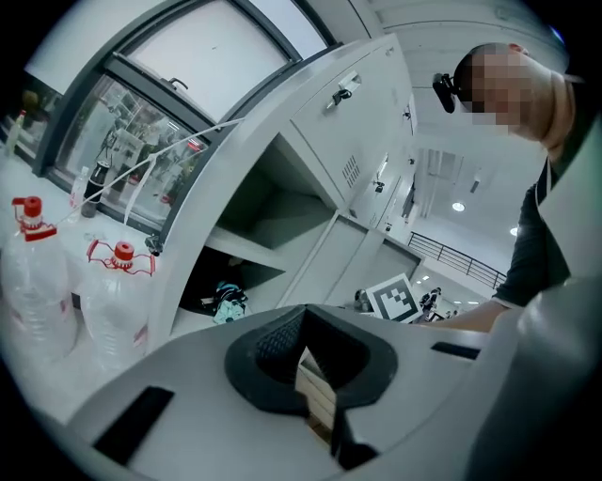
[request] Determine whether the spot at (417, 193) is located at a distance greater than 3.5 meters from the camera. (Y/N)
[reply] Y.
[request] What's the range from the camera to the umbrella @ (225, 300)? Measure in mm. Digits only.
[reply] 345
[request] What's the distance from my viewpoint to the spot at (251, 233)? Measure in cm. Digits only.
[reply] 60.2
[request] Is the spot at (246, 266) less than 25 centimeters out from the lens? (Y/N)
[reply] N.
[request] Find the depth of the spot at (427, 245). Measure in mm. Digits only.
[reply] 5454
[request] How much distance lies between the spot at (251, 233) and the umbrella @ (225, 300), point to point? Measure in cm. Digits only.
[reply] 32.1
